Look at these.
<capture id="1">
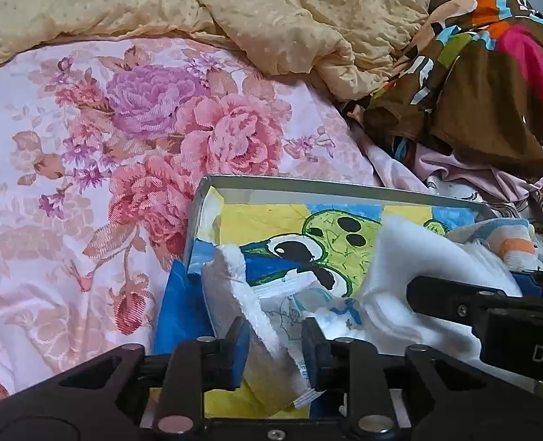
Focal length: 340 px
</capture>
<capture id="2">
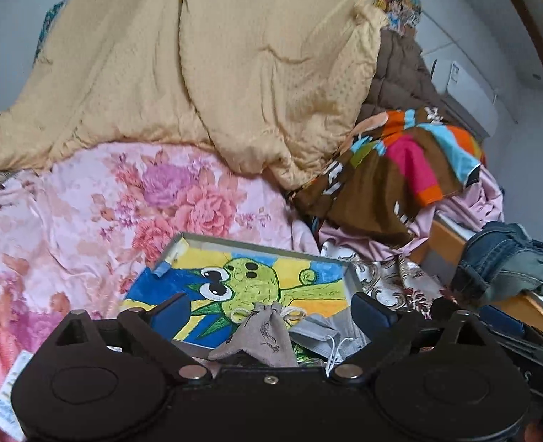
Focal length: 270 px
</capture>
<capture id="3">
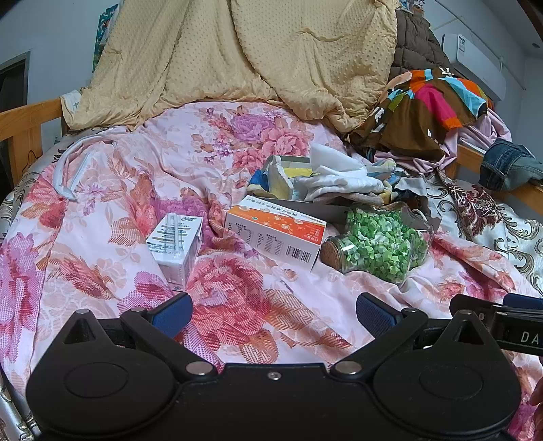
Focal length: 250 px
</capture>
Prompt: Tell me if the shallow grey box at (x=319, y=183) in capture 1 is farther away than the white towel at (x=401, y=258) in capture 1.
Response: Yes.

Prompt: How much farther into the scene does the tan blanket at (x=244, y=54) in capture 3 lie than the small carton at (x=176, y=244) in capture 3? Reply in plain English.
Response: Roughly 51.0cm farther from the camera.

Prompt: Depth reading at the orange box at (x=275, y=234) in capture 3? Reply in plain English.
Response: It's roughly 30.7cm from the lens.

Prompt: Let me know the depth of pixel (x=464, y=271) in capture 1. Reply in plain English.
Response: I'd say 13.8cm.

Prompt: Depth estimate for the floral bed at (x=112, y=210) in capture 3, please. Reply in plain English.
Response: It's about 21.7cm away.

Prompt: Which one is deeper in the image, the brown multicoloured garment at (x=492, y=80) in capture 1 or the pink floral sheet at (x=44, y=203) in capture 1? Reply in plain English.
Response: The brown multicoloured garment is deeper.

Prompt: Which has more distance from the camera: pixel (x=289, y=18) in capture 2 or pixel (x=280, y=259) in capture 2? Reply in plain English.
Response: Pixel (x=289, y=18) in capture 2 is farther.

